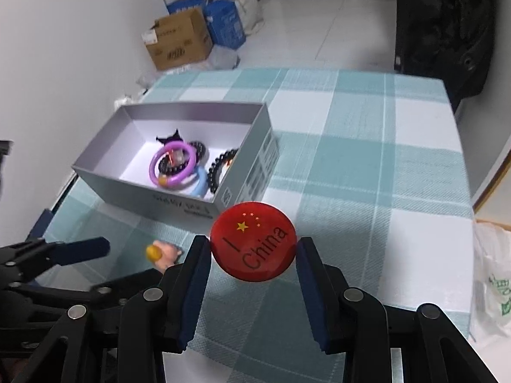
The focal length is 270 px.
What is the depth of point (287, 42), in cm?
131.7
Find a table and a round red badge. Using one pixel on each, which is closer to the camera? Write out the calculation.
Table: pixel (368, 145), depth ≈ 23.0 cm
Round red badge: pixel (254, 241), depth ≈ 12.1 cm
Compare the depths: 12.1 < 23.0
Closer to the camera: round red badge
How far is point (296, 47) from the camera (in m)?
1.250
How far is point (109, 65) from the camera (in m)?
0.969
